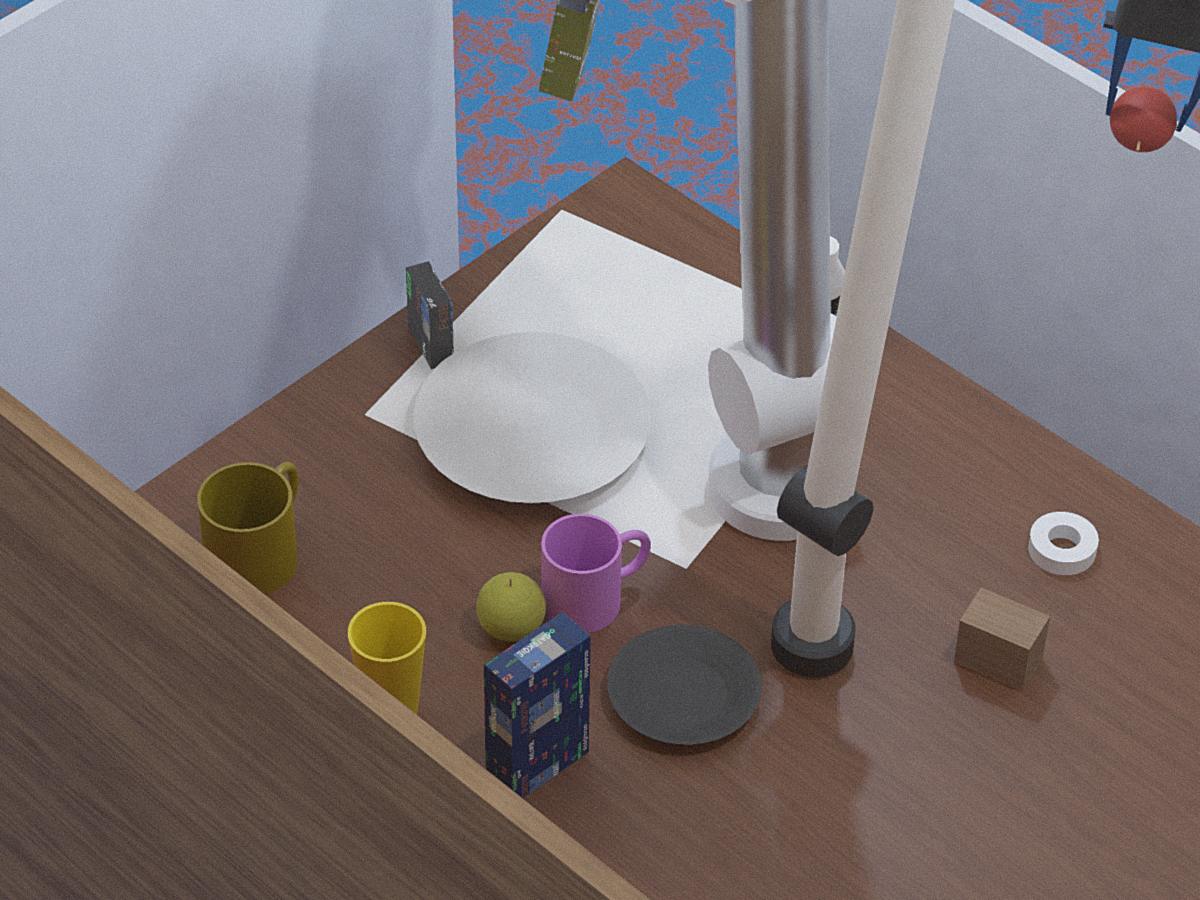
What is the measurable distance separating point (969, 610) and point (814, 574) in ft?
0.545

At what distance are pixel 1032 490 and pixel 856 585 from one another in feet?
0.727

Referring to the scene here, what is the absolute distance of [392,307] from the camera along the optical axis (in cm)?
387.5

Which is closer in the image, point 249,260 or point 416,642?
point 416,642

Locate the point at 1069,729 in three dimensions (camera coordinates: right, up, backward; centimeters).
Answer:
(43.6, -25.9, -299.3)

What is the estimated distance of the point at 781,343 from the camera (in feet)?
9.861

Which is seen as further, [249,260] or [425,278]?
[249,260]

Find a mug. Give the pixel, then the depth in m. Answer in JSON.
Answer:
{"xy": [586, 568], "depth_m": 3.107}

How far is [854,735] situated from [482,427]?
524 millimetres

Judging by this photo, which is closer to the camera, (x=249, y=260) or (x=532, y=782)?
(x=532, y=782)

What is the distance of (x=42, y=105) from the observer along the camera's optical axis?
3.219 metres

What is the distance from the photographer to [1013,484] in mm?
3206

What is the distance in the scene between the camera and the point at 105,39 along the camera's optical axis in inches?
127.44

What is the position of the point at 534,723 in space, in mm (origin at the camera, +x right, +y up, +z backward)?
(-58, -243, -2865)

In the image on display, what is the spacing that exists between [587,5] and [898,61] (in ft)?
2.359

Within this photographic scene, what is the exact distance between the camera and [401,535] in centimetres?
314.8

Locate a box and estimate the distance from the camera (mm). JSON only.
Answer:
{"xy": [429, 313], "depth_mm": 3246}

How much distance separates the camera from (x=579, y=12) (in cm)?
325.2

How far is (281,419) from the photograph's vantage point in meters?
3.254
